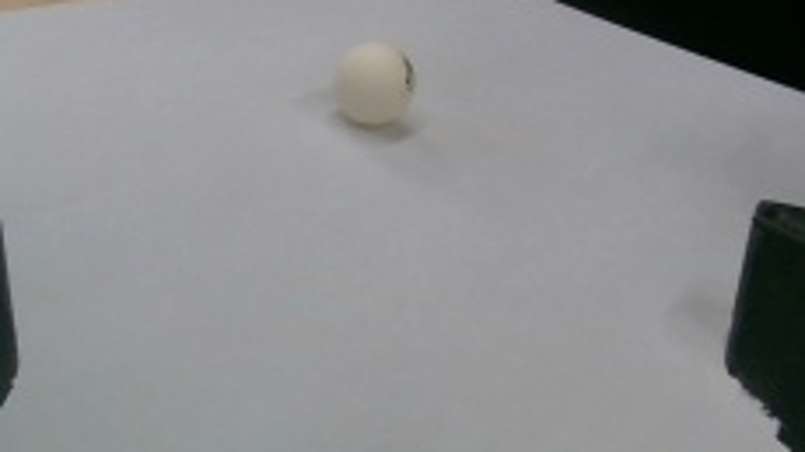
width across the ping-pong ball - 1.4 in.
